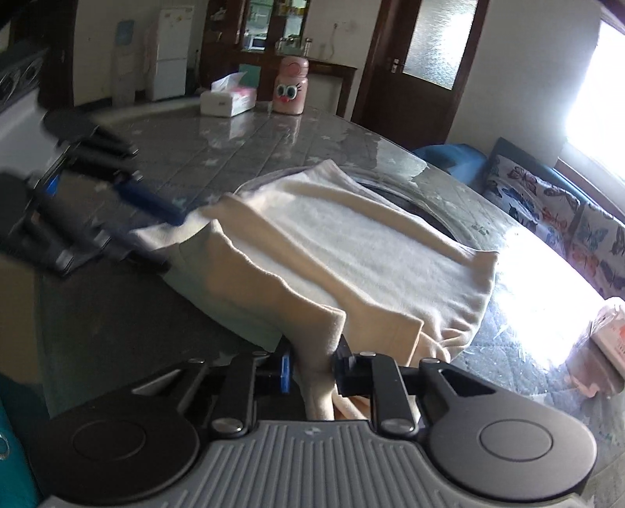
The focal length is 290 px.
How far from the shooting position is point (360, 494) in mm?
38

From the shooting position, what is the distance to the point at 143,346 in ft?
0.55

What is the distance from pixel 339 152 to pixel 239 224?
1.025ft

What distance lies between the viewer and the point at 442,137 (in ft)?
5.95

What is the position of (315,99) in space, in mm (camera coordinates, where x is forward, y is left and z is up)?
(2371, -21, 1598)

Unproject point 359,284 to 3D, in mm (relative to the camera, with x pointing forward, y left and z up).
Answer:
(254, -41, -12)

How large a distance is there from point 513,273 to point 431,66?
2.42 metres

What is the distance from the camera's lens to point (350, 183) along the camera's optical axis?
396mm

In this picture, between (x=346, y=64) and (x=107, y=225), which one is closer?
(x=107, y=225)

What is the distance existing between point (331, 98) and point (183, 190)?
2.47 metres

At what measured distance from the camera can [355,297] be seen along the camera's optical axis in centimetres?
19.8

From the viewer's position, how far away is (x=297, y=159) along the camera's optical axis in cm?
43.4

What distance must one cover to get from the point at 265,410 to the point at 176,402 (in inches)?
4.33

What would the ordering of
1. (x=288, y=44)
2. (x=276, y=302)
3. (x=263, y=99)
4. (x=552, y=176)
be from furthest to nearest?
(x=263, y=99) > (x=288, y=44) > (x=552, y=176) > (x=276, y=302)

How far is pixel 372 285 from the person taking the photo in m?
0.26

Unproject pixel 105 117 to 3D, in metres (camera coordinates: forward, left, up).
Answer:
(2.553, 2.596, 1.917)

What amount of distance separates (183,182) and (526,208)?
1.66 meters

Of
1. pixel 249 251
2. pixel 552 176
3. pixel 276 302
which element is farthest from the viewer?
pixel 552 176

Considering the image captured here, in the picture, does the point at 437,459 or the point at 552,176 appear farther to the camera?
the point at 552,176

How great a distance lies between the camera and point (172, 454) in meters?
0.04

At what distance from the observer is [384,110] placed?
2.21 meters

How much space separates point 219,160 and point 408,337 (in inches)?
14.20

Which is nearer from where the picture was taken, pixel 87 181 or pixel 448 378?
pixel 448 378
